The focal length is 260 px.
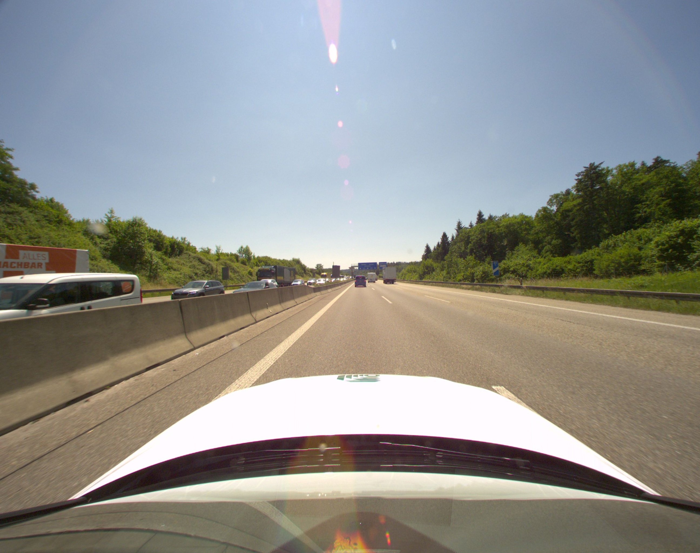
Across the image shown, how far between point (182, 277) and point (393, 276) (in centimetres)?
4116

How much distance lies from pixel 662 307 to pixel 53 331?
59.1ft

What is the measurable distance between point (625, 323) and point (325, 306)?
11739mm

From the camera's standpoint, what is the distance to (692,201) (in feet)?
205

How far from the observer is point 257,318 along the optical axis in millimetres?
9474

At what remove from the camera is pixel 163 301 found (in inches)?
215

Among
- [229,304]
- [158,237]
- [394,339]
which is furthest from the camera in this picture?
[158,237]

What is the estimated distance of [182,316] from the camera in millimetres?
5813

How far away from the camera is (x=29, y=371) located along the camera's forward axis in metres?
3.07

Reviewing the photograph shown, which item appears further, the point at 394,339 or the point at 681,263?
the point at 681,263

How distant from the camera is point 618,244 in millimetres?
30187

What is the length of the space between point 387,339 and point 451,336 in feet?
5.49

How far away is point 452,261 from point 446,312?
42511 mm

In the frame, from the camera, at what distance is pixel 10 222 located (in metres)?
22.8

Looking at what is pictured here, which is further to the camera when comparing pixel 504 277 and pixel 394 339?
pixel 504 277

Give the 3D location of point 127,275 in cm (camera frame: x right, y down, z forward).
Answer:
(-707, 1, 813)

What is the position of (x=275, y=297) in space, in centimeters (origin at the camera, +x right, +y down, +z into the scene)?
(-370, 102, 1225)

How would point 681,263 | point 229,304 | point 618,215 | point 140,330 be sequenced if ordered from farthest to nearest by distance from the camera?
point 618,215, point 681,263, point 229,304, point 140,330

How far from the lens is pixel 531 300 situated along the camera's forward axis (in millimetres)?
15964

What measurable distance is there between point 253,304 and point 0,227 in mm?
29374

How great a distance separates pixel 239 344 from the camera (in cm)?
619

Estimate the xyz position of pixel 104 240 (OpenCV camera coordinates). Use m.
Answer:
(-30.78, -4.12, 32.24)

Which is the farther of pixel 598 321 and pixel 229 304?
pixel 598 321
